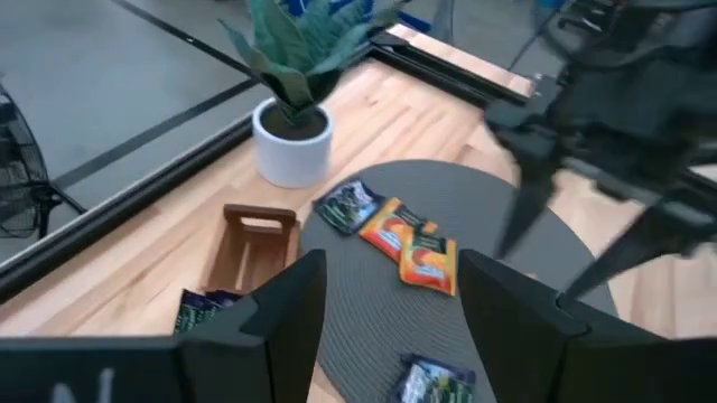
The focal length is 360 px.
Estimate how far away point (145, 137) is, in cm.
163.5
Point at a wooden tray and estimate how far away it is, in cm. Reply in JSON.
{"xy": [254, 246], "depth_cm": 38.1}
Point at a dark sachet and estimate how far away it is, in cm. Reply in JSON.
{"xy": [347, 206], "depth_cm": 44.1}
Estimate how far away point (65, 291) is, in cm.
33.2
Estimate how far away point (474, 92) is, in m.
0.656
